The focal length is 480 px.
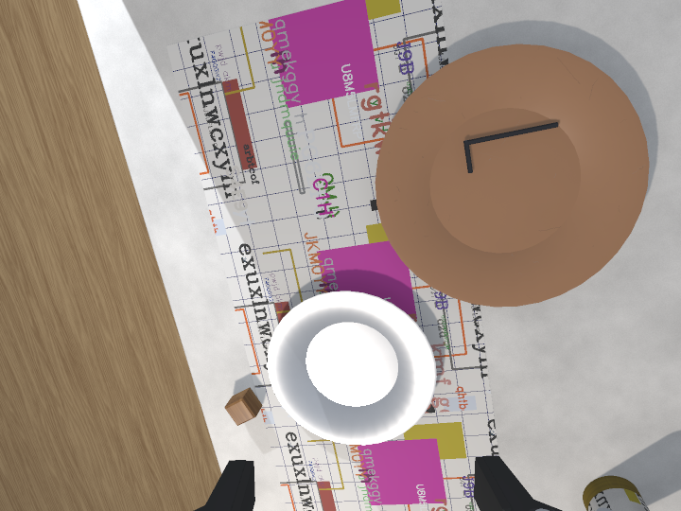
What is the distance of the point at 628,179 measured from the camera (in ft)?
1.116

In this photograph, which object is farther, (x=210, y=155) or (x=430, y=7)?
(x=210, y=155)

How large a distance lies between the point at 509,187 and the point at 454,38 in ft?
0.378

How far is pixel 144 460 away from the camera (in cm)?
160.2

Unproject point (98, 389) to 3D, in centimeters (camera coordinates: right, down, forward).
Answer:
(-77.6, 43.0, 155.3)

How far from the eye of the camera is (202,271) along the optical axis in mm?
431

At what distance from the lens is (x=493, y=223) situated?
37.3 centimetres

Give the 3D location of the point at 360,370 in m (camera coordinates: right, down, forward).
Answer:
(0.018, 0.101, 0.426)

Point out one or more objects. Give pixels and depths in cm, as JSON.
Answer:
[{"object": "hex key", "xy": [499, 136], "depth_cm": 35.1}, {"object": "cube", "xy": [243, 406], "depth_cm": 43.6}, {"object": "plate", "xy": [352, 367], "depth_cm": 42.7}]

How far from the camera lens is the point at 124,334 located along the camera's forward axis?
1479 millimetres

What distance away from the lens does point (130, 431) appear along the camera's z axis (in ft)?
5.182

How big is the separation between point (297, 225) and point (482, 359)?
0.632 ft

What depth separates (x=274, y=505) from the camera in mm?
489

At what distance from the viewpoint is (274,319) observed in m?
0.431

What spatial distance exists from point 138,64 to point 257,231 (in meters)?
0.163

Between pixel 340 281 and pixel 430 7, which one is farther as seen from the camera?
pixel 340 281

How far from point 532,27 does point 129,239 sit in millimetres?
1290

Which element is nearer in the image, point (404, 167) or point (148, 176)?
point (404, 167)
